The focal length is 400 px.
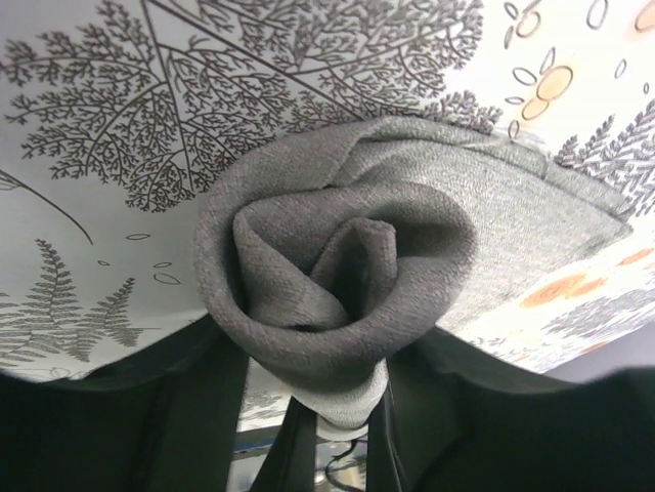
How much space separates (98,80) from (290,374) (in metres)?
0.073

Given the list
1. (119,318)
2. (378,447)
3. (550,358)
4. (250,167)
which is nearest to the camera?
(250,167)

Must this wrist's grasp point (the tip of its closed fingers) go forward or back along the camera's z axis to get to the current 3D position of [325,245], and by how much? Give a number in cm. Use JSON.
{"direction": "back", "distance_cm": 4.6}

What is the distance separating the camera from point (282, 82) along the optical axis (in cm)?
8.2

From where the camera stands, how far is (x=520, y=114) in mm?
111

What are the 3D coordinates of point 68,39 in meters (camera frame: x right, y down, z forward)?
(-0.041, -0.034, 0.065)

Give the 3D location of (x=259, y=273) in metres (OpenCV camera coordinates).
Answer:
(-0.014, 0.005, 0.094)

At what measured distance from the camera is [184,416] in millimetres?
71

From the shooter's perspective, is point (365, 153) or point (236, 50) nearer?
point (236, 50)

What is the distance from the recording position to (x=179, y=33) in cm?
6.9

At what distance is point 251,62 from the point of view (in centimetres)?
7.7

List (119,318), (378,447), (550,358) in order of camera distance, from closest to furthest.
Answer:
(119,318), (378,447), (550,358)

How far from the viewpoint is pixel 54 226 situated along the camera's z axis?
0.315 ft

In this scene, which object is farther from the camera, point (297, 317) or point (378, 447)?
point (378, 447)

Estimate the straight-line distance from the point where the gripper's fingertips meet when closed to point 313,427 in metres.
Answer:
0.098

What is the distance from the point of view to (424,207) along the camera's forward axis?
0.327 feet

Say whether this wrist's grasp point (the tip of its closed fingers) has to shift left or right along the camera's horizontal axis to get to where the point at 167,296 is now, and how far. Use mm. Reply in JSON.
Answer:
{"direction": "left", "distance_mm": 50}

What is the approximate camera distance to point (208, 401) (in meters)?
0.084

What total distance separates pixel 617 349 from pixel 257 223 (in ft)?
2.150

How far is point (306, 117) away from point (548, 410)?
0.073 meters

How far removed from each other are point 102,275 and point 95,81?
6.3 centimetres

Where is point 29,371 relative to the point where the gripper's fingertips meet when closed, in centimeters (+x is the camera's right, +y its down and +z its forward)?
(-10.9, 2.8, 0.1)

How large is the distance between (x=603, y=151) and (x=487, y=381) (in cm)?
11.7

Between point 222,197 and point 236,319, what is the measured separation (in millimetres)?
28

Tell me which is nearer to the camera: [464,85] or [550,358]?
[464,85]

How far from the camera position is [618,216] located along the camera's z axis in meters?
0.180

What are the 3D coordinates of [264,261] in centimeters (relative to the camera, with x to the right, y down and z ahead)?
(-1.3, 0.3, 9.4)
